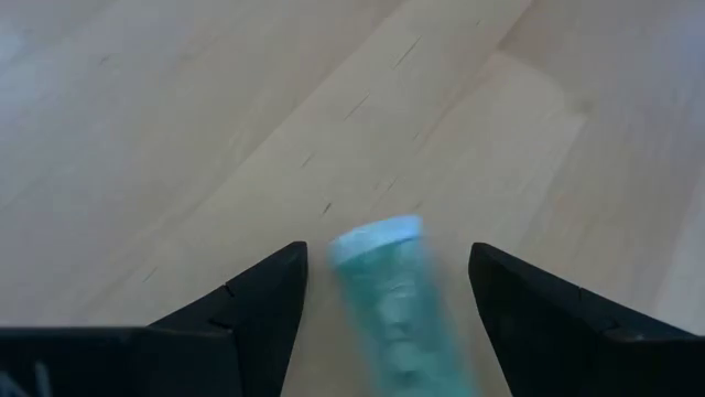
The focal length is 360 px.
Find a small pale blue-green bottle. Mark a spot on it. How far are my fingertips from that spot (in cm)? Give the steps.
Where the fingertips would meet: pixel (388, 264), depth ~ 11.0 cm
Small pale blue-green bottle: pixel (380, 263), depth ~ 11.0 cm
Ahead = object depth - fingertip depth = 11.0 - 11.0 = 0.0 cm
Right of the fingertips ~ -0.2 cm
Down from the fingertips ~ 0.0 cm
Distance = sqrt(ahead**2 + right**2 + down**2) = sqrt(0.0**2 + (-0.2)**2 + 0.0**2) = 0.2 cm
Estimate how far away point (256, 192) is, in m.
0.120
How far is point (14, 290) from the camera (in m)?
0.102
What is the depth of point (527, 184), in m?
0.129
